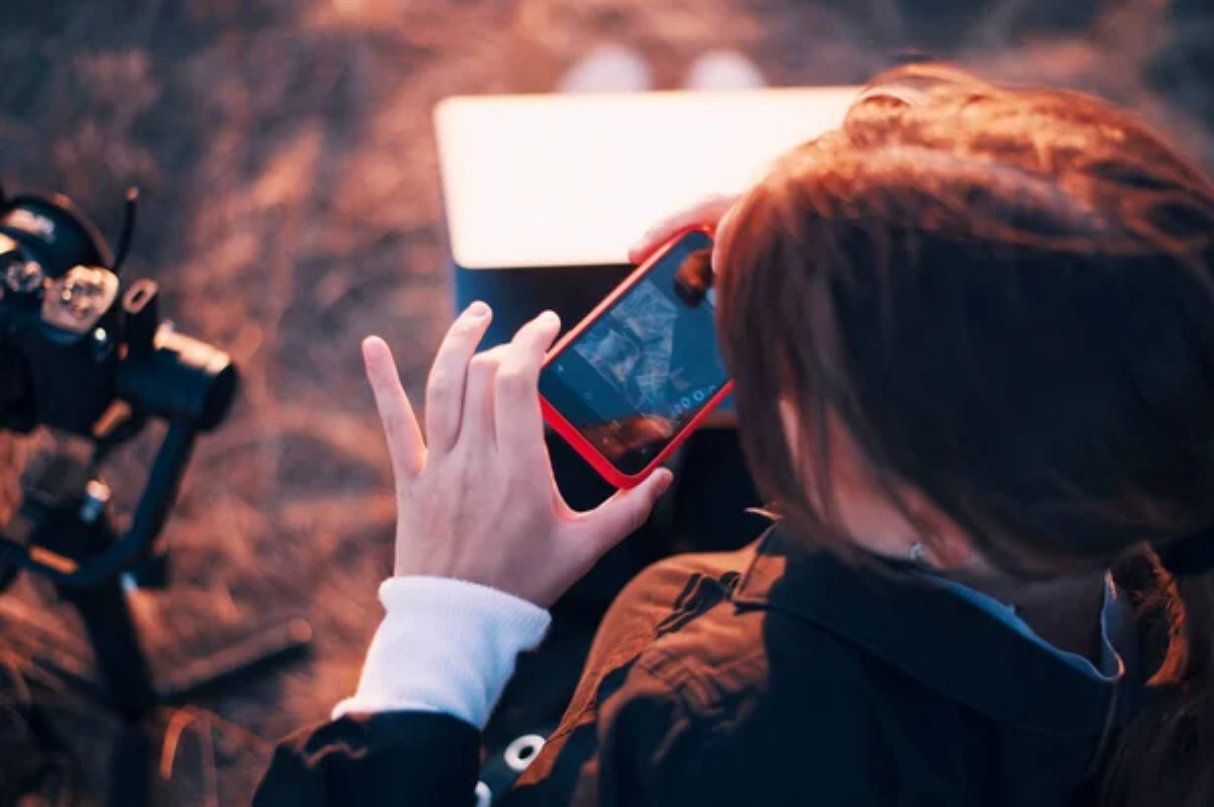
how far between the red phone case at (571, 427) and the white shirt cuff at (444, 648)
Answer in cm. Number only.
11.7
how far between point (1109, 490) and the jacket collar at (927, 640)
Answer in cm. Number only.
9.6
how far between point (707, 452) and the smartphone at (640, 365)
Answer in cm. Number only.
13.5
